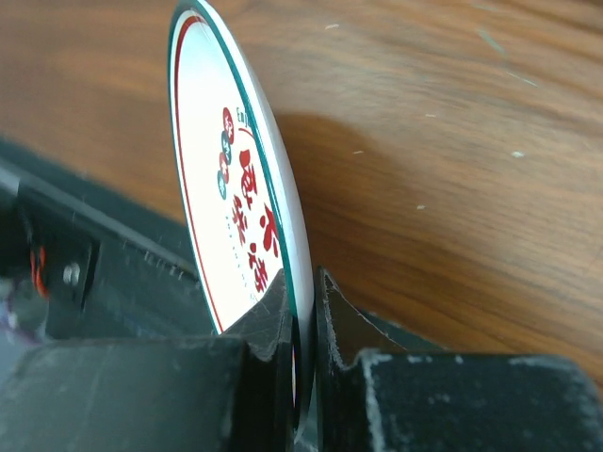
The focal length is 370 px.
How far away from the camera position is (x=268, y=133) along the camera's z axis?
0.100m

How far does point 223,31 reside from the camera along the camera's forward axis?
4.50 inches

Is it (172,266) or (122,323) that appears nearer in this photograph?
(172,266)

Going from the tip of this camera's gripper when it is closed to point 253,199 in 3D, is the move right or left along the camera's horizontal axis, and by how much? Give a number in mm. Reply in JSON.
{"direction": "left", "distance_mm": 24}

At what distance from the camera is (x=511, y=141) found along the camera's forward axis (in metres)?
0.184

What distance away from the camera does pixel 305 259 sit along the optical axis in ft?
0.327

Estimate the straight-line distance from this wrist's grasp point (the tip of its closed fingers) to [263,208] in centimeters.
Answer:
3.5

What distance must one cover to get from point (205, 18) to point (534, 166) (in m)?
0.161

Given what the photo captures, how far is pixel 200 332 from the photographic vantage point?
276 mm

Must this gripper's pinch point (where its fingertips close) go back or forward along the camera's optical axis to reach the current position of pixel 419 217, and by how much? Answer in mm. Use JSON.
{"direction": "forward", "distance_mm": 56}

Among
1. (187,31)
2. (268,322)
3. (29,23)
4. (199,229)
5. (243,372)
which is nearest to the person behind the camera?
(243,372)

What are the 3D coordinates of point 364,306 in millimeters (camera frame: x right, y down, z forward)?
(33, 45, 224)

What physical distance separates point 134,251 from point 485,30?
0.286 meters

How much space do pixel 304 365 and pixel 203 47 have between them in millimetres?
144

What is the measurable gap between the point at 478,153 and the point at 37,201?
1.273 ft

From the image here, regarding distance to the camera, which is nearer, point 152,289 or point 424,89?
point 424,89

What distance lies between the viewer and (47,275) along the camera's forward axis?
0.351m

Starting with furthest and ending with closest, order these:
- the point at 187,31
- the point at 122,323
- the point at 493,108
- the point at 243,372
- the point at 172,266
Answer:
the point at 122,323 → the point at 172,266 → the point at 493,108 → the point at 187,31 → the point at 243,372

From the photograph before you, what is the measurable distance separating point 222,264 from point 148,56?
176 mm

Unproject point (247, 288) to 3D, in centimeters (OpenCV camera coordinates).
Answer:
(-3.6, 3.3, 21.6)

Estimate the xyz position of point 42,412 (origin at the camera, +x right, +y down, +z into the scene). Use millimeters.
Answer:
(-22, 15, 30)

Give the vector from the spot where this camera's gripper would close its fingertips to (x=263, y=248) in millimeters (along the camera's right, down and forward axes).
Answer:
(-19, -10, 20)

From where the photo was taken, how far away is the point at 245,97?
4.14 inches

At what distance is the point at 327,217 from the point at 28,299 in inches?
13.10

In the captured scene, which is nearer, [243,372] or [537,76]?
[243,372]

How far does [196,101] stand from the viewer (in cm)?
20.1

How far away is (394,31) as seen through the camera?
204mm
